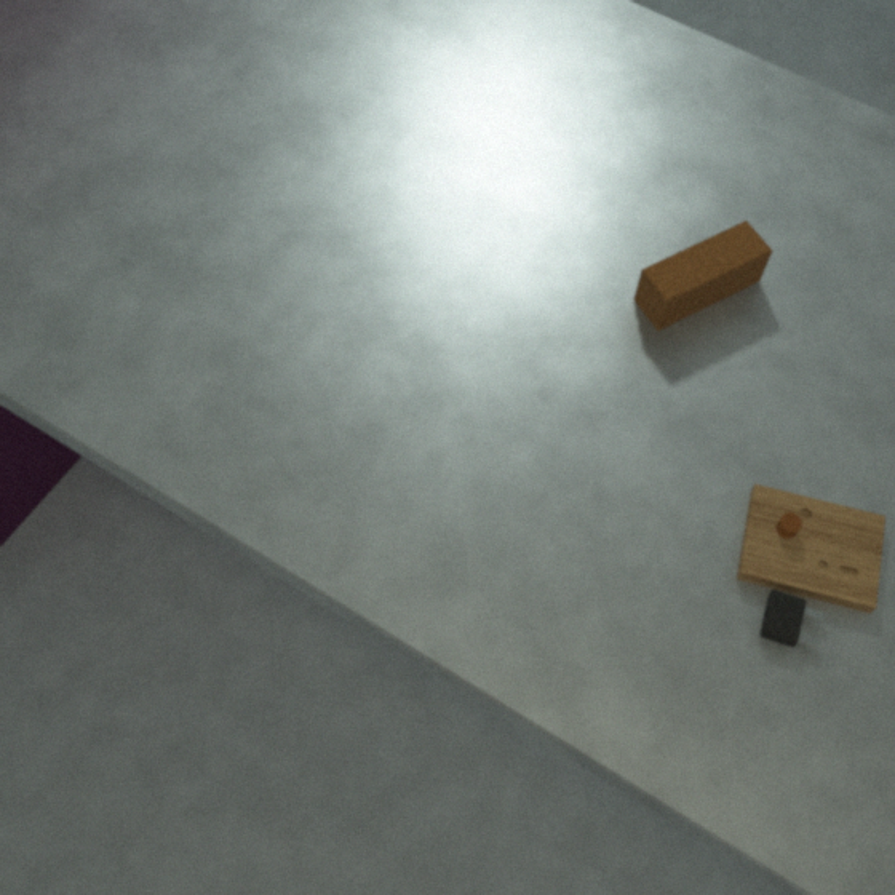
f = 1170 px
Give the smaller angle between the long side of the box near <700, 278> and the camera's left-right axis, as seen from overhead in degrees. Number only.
30
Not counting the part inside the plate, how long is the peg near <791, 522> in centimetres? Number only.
1.4
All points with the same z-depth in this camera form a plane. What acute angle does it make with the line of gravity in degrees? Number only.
61
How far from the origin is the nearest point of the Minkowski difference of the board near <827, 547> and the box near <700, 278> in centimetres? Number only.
16.8
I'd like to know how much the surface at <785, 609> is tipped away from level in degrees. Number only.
0
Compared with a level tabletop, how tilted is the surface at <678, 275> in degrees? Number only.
0
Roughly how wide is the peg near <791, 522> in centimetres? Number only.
1.7
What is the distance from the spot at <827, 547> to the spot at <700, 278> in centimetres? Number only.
25.1
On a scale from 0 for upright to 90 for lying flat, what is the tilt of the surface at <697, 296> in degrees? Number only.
1
